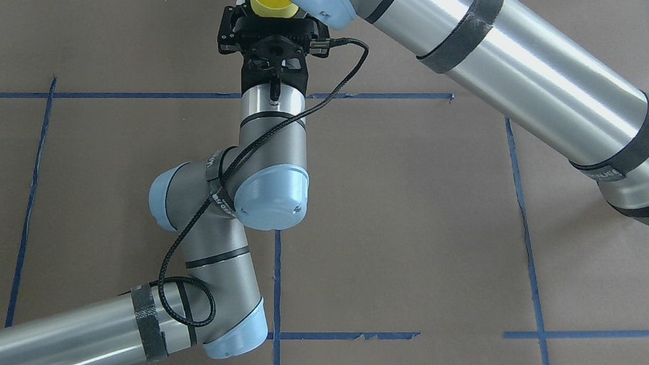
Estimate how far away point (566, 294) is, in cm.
78.6
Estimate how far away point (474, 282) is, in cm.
78.8
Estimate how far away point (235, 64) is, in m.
0.920
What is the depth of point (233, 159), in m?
0.540
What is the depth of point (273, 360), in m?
0.743
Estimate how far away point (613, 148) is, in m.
0.393
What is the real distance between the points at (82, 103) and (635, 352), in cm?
96.7
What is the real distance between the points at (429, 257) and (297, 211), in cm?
36.5
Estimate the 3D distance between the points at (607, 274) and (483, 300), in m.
0.201
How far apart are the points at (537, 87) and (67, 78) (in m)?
0.787
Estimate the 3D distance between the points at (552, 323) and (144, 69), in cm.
79.0
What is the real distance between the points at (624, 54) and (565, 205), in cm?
33.0
